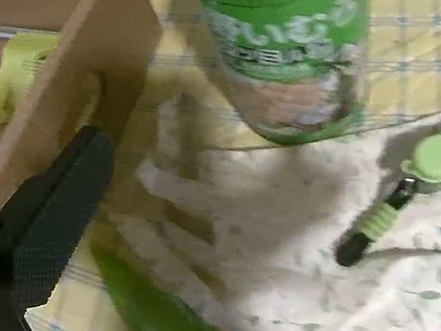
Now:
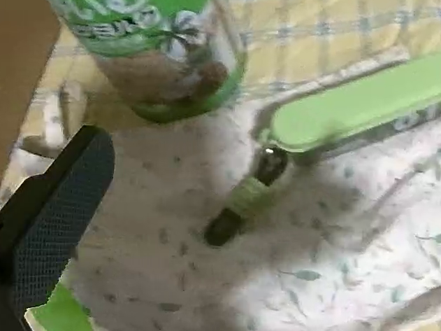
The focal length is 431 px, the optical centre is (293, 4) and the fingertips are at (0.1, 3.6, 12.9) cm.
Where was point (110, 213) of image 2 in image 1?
[245, 233]
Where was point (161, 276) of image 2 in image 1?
[298, 296]
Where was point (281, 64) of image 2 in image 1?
[402, 96]
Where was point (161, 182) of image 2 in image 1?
[291, 205]
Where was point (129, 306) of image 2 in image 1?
[270, 327]
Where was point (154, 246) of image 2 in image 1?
[289, 267]
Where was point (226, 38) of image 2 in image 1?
[364, 68]
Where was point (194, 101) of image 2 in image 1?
[324, 127]
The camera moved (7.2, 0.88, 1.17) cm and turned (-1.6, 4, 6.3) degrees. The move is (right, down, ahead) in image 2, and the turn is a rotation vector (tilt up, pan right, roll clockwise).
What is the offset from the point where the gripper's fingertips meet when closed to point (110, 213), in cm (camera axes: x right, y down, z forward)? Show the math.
Same point in image 1: (245, 233)
Lens distortion: too large to triangulate
Estimated depth ≈ 21.6 cm
Right of the camera ≈ -10.8 cm
Down from the camera ≈ 12.3 cm
Offset = (right, down, depth) - fingertips = (-10.8, 12.3, 21.6) - (0.1, 3.6, 12.9) = (-10.9, 8.7, 8.7) cm
Would closing now pinch that exact spot? no
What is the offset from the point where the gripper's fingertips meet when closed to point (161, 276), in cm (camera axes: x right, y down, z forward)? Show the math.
Same point in image 1: (298, 296)
Lens distortion: too large to triangulate
Estimated depth ≈ 17.1 cm
Right of the camera ≈ -6.4 cm
Down from the camera ≈ 13.1 cm
Offset = (right, down, depth) - fingertips = (-6.4, 13.1, 17.1) - (0.1, 3.6, 12.9) = (-6.5, 9.5, 4.2) cm
Would closing now pinch that exact spot? no
